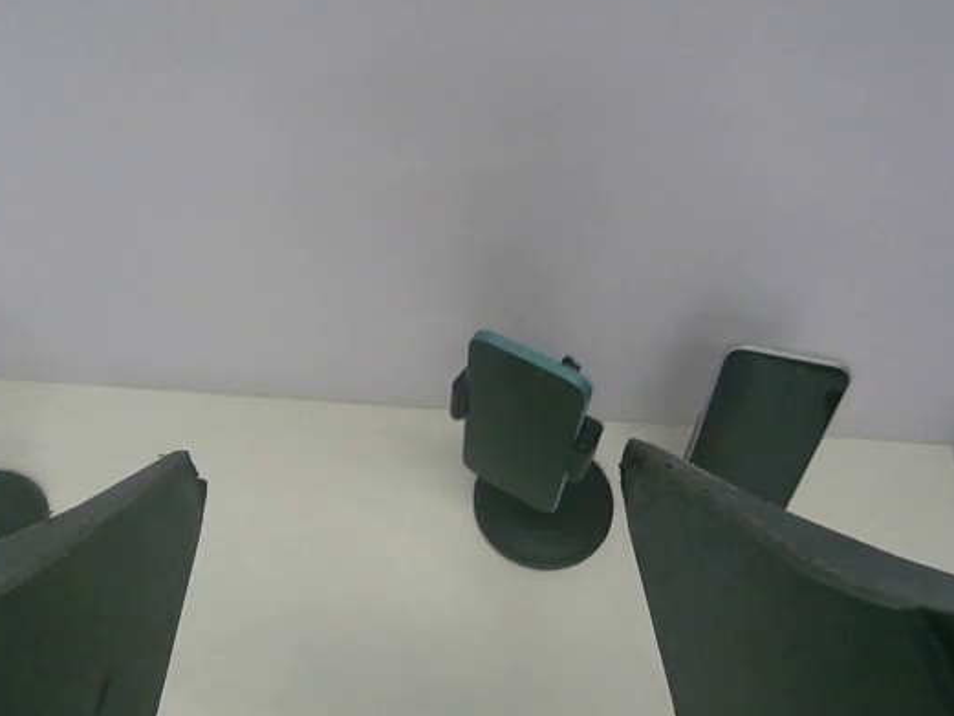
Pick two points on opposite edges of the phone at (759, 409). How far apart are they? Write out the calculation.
True size ≈ 7.1 cm
Opposite edges: (715, 387), (820, 440)
Size in the image = √((820 - 715)² + (440 - 387)²) = 118 px
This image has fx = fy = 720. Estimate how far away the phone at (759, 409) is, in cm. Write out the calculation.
Depth = focal length · true size / size in the image = 720 · 7.1 / 118 = 43.3 cm
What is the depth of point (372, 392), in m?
0.634
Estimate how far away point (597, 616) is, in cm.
53.1
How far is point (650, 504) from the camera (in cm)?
13.1
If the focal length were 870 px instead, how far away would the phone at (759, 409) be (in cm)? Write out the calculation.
Depth = focal length · true size / size in the image = 870 · 7.1 / 118 = 52.3 cm
